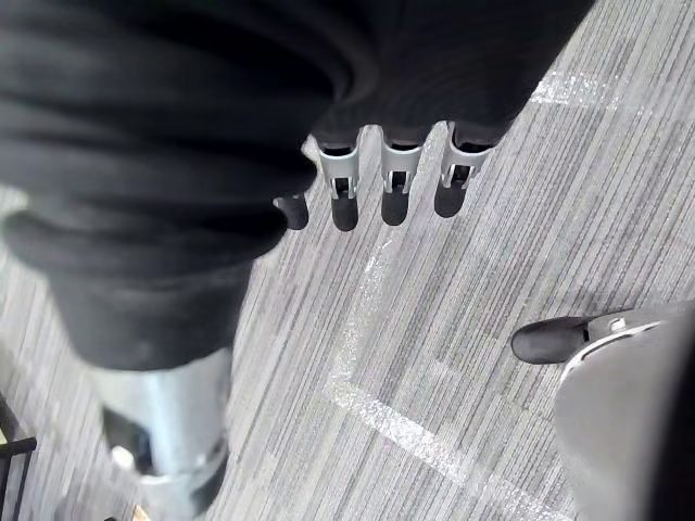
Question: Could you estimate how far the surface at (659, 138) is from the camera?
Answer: Depth: 49.9 cm.

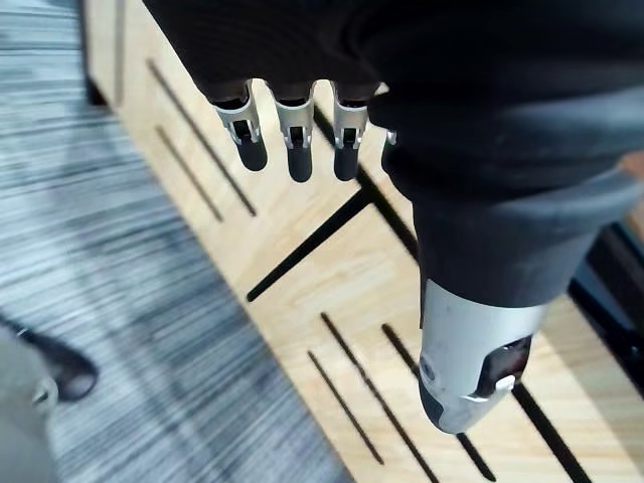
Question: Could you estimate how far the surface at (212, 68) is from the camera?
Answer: Depth: 8.3 cm.

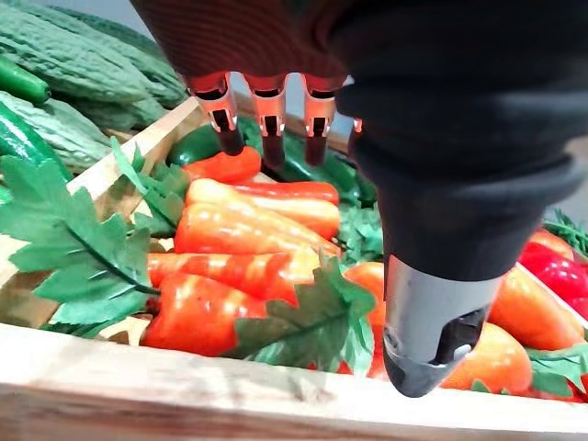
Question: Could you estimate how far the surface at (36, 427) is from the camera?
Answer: Depth: 7.9 cm.

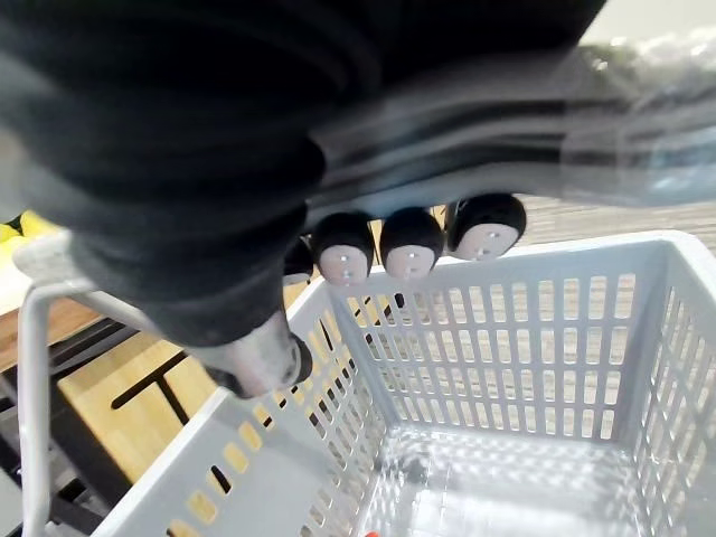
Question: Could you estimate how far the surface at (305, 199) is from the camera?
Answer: Depth: 7.1 cm.

